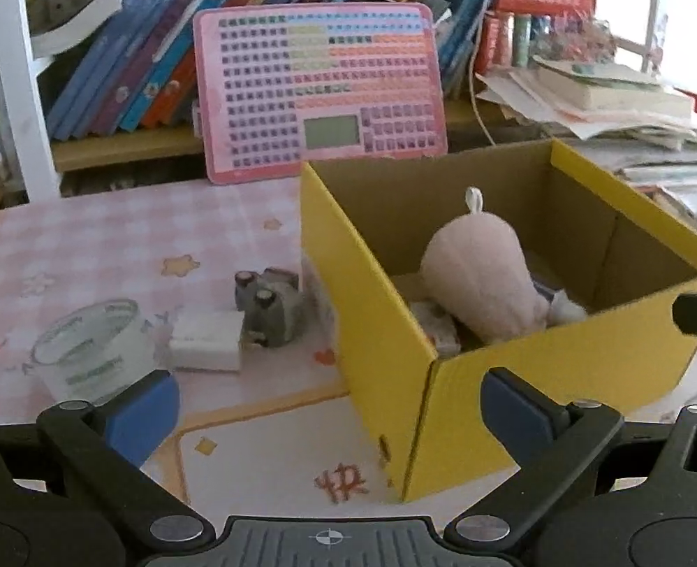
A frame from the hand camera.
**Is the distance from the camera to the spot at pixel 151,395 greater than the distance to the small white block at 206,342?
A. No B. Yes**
A

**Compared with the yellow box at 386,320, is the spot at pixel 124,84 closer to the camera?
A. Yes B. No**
B

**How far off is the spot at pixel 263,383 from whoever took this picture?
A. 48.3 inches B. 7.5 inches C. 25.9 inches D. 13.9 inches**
D

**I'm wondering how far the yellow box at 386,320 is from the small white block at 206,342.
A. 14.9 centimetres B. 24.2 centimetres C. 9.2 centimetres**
A

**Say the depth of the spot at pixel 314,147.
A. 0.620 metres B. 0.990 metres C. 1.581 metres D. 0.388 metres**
A

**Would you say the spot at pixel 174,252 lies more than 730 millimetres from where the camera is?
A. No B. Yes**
A

